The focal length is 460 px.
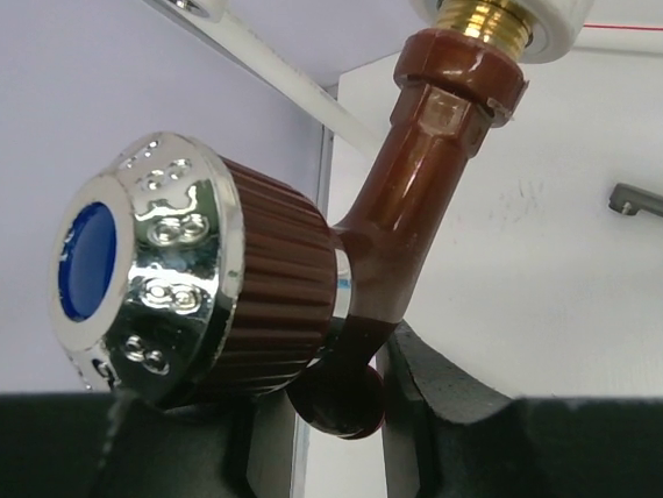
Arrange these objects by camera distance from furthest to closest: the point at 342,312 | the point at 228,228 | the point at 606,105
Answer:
the point at 606,105 → the point at 342,312 → the point at 228,228

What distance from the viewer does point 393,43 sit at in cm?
61.0

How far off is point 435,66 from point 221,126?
1.805 feet

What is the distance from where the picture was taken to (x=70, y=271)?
6.8 cm

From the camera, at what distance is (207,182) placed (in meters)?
0.063

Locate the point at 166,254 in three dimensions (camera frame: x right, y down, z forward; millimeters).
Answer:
(-21, 1, 59)

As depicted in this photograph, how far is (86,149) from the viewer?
0.467 meters

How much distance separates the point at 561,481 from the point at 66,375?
50.0cm

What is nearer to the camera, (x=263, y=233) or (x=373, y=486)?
(x=263, y=233)

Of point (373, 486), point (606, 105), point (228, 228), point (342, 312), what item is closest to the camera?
point (228, 228)

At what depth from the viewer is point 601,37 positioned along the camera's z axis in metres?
0.440

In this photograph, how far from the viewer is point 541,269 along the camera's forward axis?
1.440 feet

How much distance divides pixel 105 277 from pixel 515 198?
468mm

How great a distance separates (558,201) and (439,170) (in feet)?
1.326

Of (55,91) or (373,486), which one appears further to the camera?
(373,486)

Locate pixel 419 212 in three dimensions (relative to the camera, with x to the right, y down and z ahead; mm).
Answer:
(18, -8, 95)

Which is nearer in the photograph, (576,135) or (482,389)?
(482,389)

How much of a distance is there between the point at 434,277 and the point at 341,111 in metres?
0.208

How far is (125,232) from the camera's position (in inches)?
2.41

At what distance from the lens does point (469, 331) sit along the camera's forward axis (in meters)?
0.471

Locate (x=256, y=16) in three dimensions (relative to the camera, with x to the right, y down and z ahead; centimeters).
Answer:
(-9.5, -29.5, 58.7)

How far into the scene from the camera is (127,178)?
0.213ft

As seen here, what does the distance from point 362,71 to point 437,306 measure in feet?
1.185
